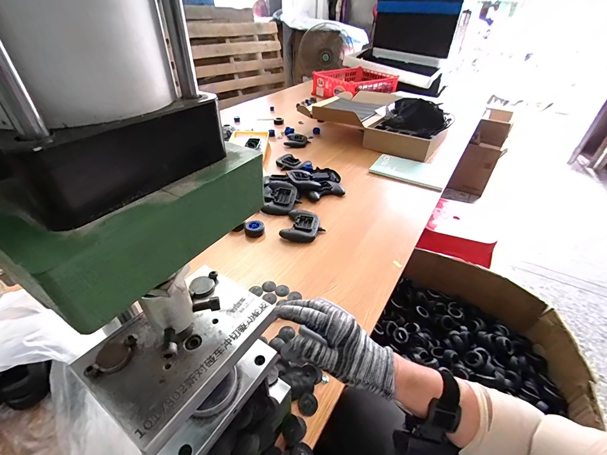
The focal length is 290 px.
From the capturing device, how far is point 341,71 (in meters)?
2.175

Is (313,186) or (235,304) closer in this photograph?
(235,304)

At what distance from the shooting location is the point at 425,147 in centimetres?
123.4

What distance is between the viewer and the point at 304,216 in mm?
832

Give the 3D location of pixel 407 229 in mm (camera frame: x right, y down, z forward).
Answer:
(319, 8, 884)

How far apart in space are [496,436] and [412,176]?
1051mm

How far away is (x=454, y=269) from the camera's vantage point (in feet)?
3.631

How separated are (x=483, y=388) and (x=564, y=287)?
187.8 cm

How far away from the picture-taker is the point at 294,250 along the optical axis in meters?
0.739

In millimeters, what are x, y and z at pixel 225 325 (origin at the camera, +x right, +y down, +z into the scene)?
(-72, 91, 266)

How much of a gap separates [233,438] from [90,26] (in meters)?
0.382

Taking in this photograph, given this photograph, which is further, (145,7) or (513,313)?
(513,313)

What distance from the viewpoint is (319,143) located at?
141.3 centimetres

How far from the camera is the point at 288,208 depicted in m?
0.885

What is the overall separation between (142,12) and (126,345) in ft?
0.775

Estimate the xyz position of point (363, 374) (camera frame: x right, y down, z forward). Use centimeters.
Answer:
(6.7, 16.4, 32.3)

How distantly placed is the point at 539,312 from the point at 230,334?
1.080 meters

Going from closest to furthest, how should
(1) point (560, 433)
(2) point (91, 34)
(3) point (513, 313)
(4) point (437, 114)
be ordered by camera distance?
(2) point (91, 34) → (1) point (560, 433) → (3) point (513, 313) → (4) point (437, 114)

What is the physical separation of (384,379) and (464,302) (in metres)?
0.949

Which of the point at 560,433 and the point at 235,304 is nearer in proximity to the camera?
the point at 235,304

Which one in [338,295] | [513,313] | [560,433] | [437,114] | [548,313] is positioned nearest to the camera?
[560,433]

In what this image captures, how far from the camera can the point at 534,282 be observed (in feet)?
5.819

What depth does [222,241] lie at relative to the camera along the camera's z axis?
0.758 meters
